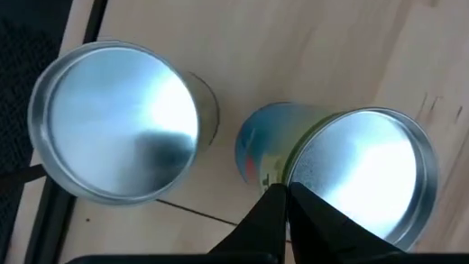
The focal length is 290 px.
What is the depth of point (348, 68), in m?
0.26
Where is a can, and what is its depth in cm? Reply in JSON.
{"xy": [124, 116], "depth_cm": 12.8}
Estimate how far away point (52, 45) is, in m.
0.48
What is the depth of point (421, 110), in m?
0.27
